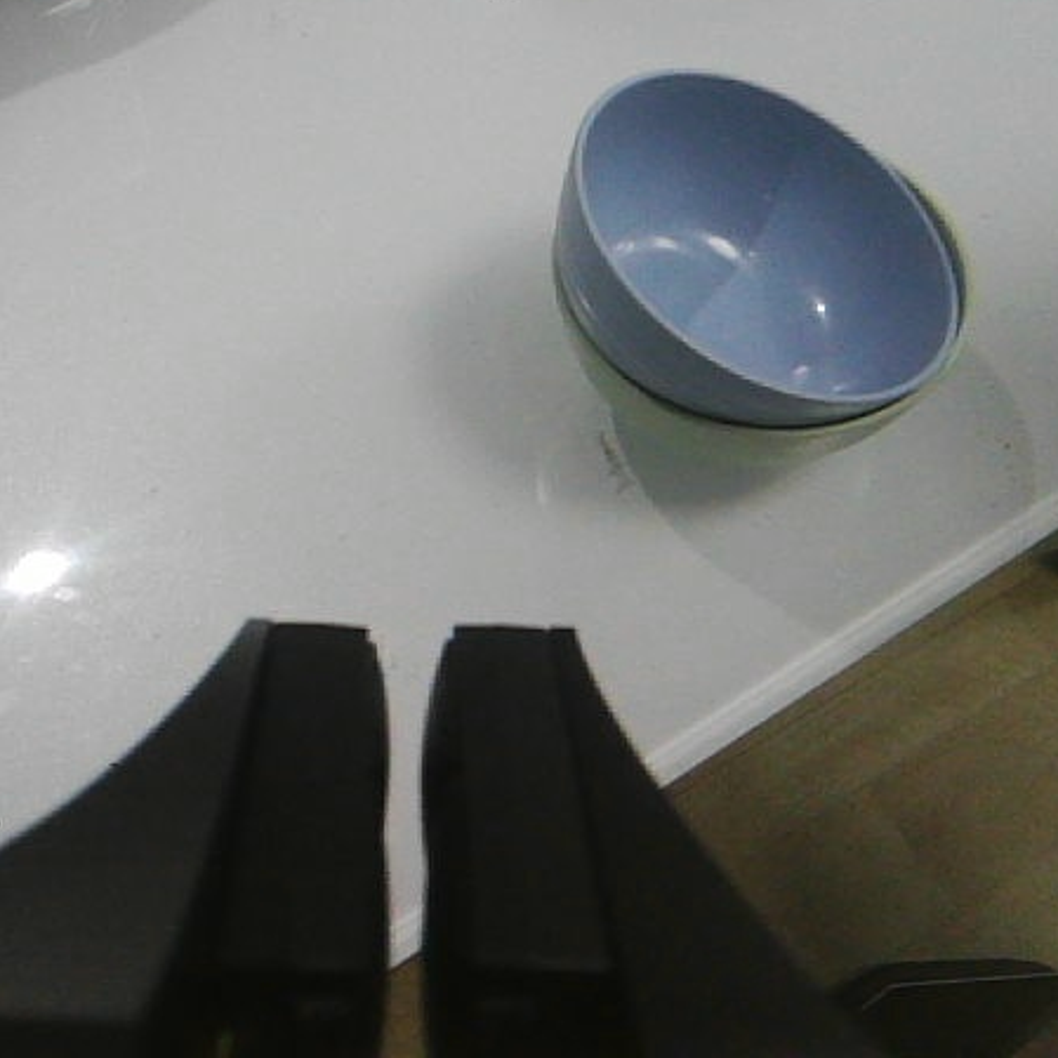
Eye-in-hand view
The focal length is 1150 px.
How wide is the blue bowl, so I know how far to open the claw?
13.2 cm
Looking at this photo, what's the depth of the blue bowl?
42.2 cm
